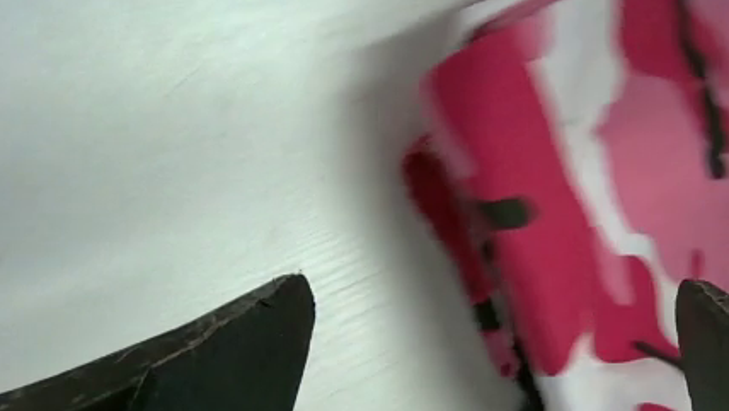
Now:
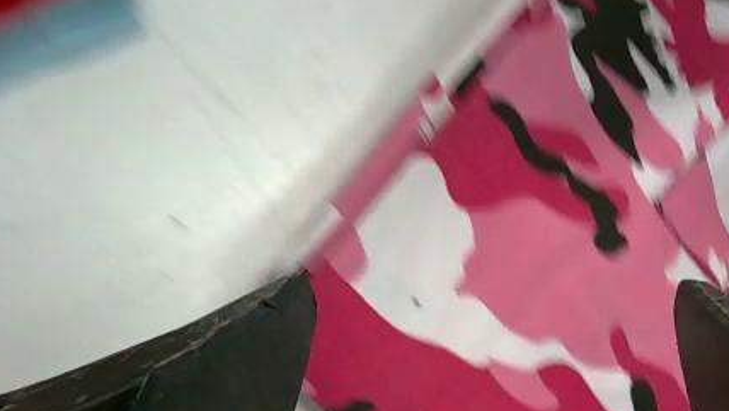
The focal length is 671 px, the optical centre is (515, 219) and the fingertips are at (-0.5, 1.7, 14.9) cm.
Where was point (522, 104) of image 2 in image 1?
out of view
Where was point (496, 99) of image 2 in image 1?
out of view
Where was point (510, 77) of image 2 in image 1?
out of view
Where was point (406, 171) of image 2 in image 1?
out of view
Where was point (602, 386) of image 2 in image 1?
[671, 302]
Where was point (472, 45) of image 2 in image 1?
out of view
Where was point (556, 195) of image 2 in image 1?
[690, 93]
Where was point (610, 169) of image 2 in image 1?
out of view
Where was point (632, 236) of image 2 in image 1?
out of view
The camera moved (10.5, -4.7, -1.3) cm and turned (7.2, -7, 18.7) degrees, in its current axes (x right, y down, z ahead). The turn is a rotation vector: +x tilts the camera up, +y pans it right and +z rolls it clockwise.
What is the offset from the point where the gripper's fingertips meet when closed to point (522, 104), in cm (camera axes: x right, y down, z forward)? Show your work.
Same point in image 1: out of view, so can't triangulate
Depth by eye ≈ 36.9 cm
Right of the camera = (x − centre x) × depth ÷ focal length = (522 − 515) × 36.9 ÷ 671 = 0.4 cm
Down from the camera = (y − centre y) × depth ÷ focal length = (104 − 219) × 36.9 ÷ 671 = -6.3 cm
From the fingertips = (right, down, depth) − fingertips = (0.4, -6.3, 36.9) − (-0.5, 1.7, 14.9) = (0.9, -8.0, 22.0) cm
Between the fingers? no
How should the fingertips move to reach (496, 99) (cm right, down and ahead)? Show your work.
Same point in image 1: out of view, so can't triangulate
Depth by eye ≈ 36.1 cm
Right of the camera = (x − centre x) × depth ÷ focal length = (496 − 515) × 36.1 ÷ 671 = -1.0 cm
Down from the camera = (y − centre y) × depth ÷ focal length = (99 − 219) × 36.1 ÷ 671 = -6.5 cm
From the fingertips = (right, down, depth) − fingertips = (-1.0, -6.5, 36.1) − (-0.5, 1.7, 14.9) = (-0.5, -8.2, 21.2) cm
Between the fingers? no
